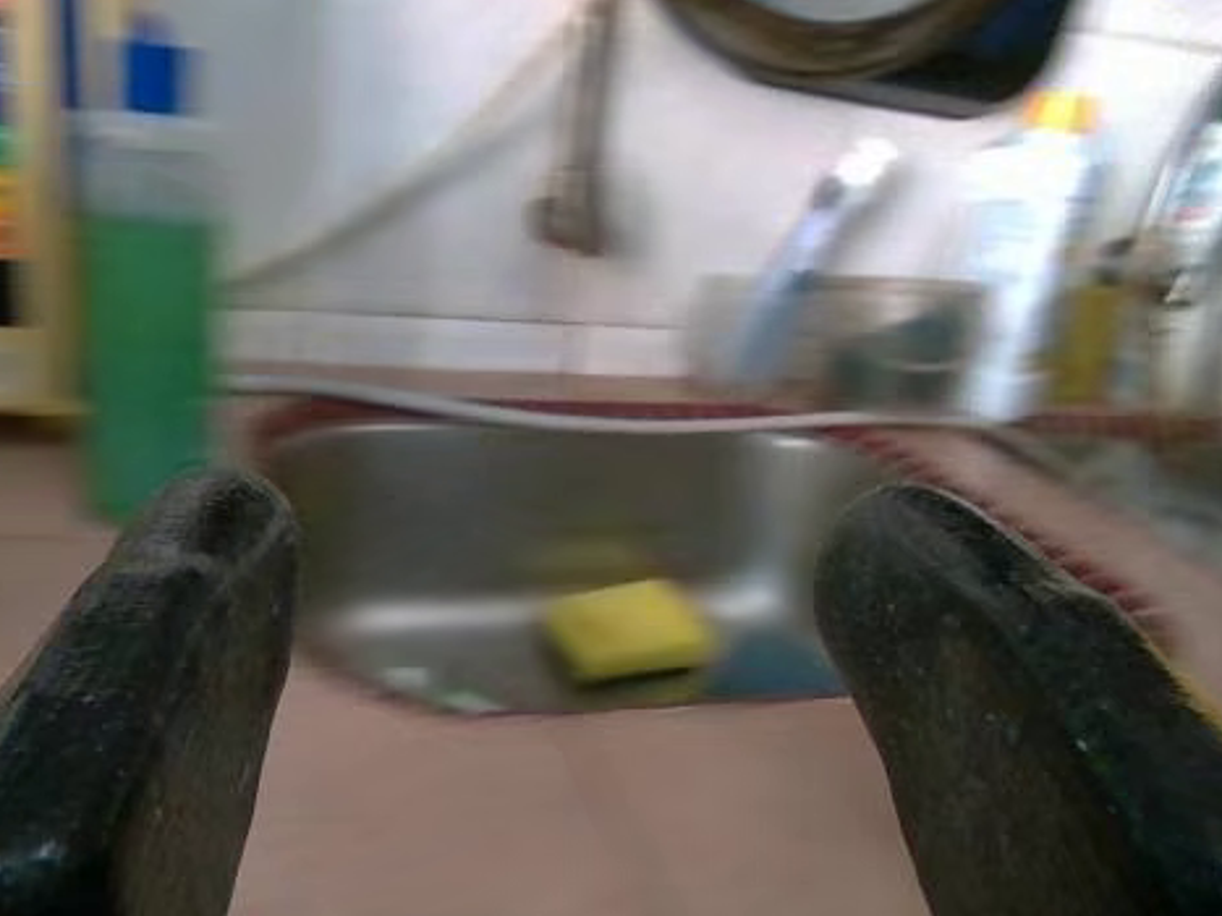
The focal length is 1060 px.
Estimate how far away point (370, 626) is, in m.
0.66
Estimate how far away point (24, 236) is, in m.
0.47
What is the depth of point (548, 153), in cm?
68.8
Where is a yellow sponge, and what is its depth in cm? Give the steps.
Location: (626, 629)
Opposite edges: (553, 641), (706, 619)
Size in pixels = sqrt((706 - 553)**2 + (641 - 619)**2) = 155 px
True size ~ 10.6 cm
Depth = focal length * true size / size in pixels = 1060 * 10.6 / 155 = 72.5 cm
